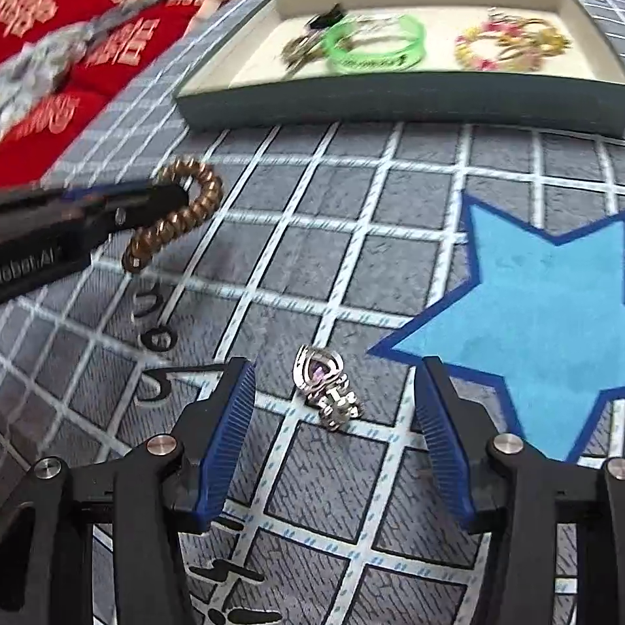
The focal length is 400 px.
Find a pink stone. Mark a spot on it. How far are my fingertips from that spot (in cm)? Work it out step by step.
Where the fingertips would meet: at (335, 378), depth ≈ 12.9 cm
Pink stone: at (327, 386), depth ≈ 14.1 cm
Forward = object depth - fingertip depth = 14.1 - 12.9 = 1.2 cm
Right of the fingertips ≈ -0.3 cm
Down from the fingertips ≈ 0.6 cm
Straight-line distance = √(forward² + right² + down²) = √(1.2² + (-0.3)² + 0.6²) = 1.4 cm
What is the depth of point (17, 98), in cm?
77.0
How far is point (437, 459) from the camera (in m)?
0.09
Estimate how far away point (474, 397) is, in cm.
12.8
